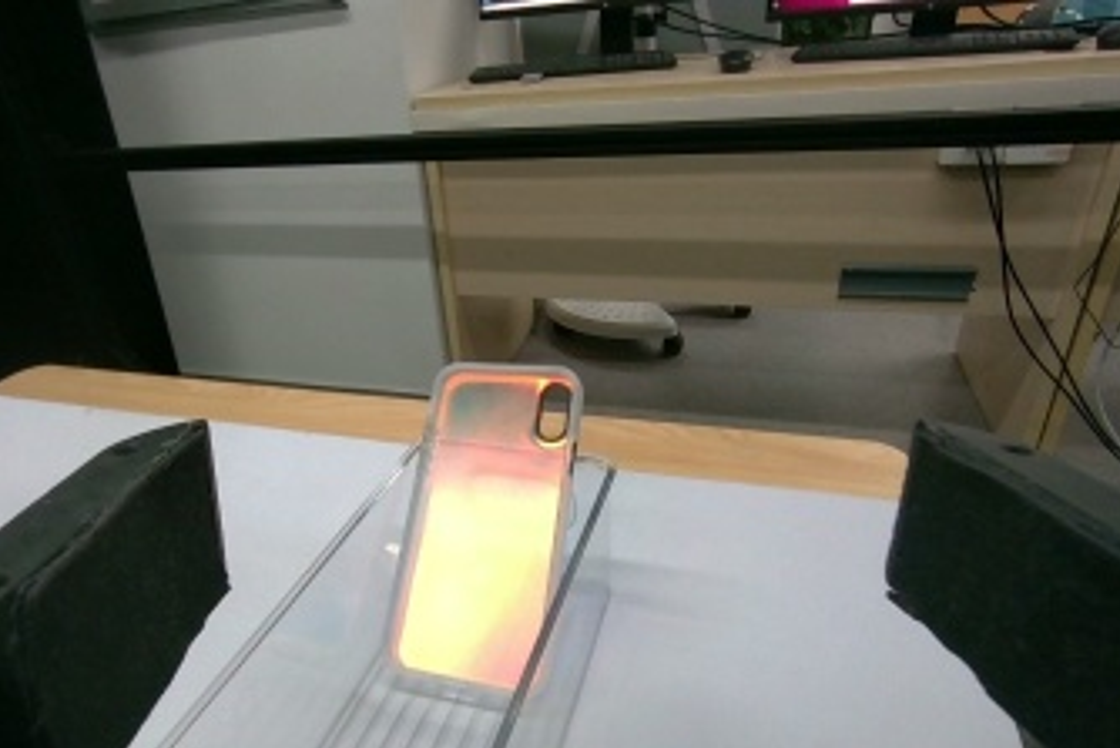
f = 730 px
Could you tell me how long the phone case is in the real world? Answer in cm. Leave out the unit.
14.3

In the real world, how wide is the phone case? Answer in cm. Leave out the unit.
6.9

Give me the depth of the phone case. Answer in cm. Leave out the unit.
32.5

